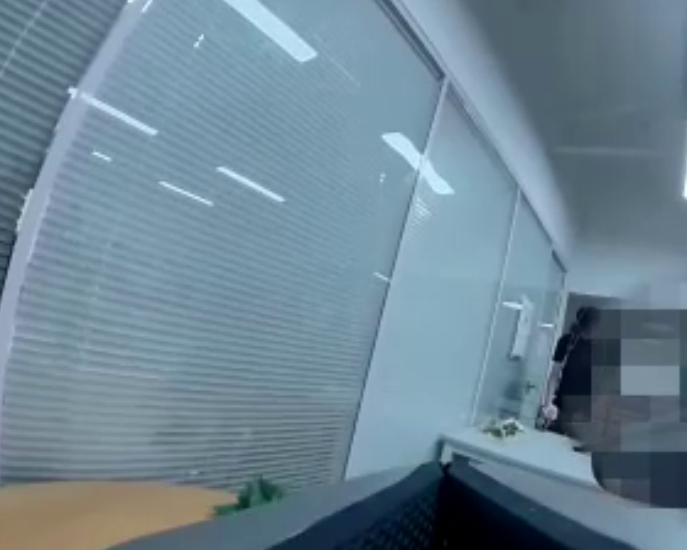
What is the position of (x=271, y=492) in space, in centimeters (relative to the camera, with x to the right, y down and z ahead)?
(-18.0, 48.1, 77.7)

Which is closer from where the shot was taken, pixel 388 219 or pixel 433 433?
pixel 388 219

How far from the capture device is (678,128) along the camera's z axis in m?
2.485

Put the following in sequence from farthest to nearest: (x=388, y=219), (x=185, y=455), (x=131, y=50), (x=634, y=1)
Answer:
(x=634, y=1), (x=388, y=219), (x=185, y=455), (x=131, y=50)

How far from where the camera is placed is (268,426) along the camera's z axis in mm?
1145

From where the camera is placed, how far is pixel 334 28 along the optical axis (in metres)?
1.185

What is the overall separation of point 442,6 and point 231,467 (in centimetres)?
214.9

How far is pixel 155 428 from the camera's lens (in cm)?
89.9

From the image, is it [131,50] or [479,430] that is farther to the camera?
[479,430]

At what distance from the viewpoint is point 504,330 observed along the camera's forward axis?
8.104 feet

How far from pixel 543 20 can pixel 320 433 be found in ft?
10.322

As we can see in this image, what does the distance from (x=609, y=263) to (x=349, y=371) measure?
374.2 cm

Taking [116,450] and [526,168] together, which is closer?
[116,450]

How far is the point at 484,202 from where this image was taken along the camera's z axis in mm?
2087

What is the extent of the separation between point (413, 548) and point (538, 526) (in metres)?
0.035

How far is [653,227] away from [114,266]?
15.589ft

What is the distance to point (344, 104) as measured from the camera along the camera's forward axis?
1.263 meters

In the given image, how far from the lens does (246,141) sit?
1.028 metres

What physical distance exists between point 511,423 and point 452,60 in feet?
6.532

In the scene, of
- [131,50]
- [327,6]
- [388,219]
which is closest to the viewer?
[131,50]

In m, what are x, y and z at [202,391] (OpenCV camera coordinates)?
(-0.389, 0.308, 0.991)

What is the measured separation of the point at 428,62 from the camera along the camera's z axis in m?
1.573

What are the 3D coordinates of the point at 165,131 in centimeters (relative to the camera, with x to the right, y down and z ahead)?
(-44.1, -34.3, 87.6)
